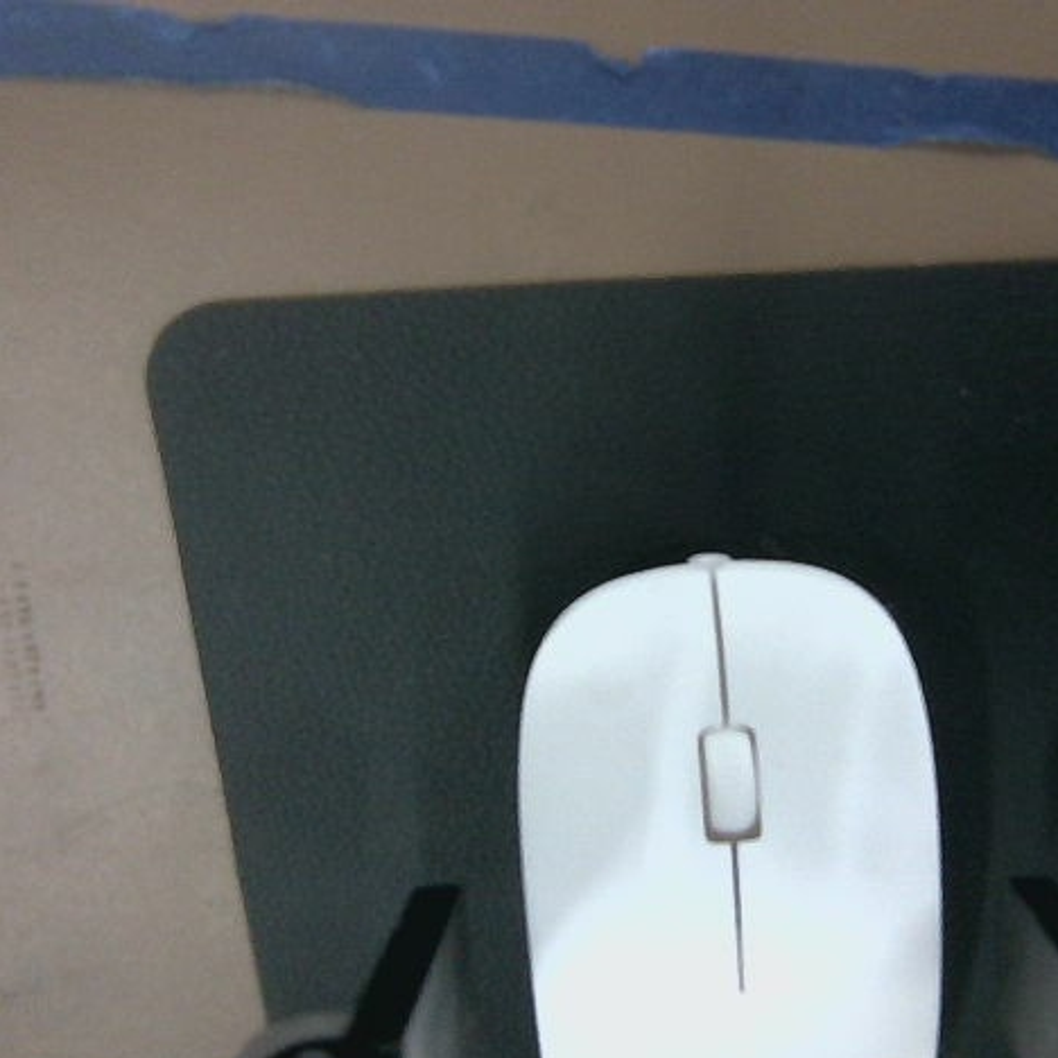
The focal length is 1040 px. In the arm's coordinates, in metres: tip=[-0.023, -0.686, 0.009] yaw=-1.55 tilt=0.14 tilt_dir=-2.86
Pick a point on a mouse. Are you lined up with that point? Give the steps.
Mouse: at (729, 785)
Spot straight below the gripper: (731, 928)
Error right in the image ≈ -0.002 m
Error up in the image ≈ 0.031 m
Image right, in the arm's axes = (cos(yaw), sin(yaw)) = (cos(-1.55), sin(-1.55)) = (0.021, -1.000)
Image up, in the arm's axes = (-sin(yaw), cos(yaw)) = (1.000, 0.021)
Move = error right × image right + error up × image up = -0.002 × (0.021, -1.000) + 0.031 × (1.000, 0.021) = (0.031, 0.003) m
Goal = tip + move = (-0.023, -0.686) + (0.031, 0.003) = (0.008, -0.683) m
Length of the move = √(0.031² + 0.003²) = 0.031 m
Lined up (within 0.02 m)? 0.031 ≥ 0.02, so no
